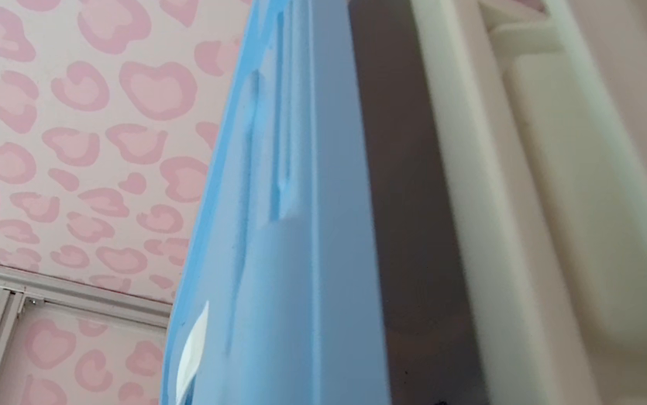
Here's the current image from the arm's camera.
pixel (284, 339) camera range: 6.9 cm
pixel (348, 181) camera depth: 8.6 cm
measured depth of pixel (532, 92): 13.2 cm
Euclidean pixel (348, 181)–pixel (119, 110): 45.4 cm
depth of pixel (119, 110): 48.3 cm
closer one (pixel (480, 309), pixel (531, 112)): pixel (480, 309)
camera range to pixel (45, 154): 52.3 cm
